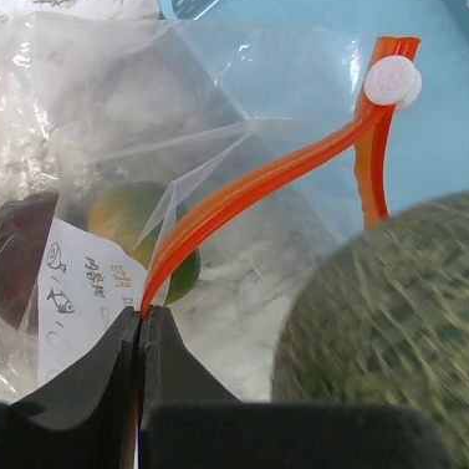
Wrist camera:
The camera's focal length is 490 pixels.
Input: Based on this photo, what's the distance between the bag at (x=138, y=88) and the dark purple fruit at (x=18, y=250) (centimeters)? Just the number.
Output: 13.4
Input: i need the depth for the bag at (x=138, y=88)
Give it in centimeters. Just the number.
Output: 32.8
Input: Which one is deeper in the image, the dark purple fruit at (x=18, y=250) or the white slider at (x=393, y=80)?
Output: dark purple fruit
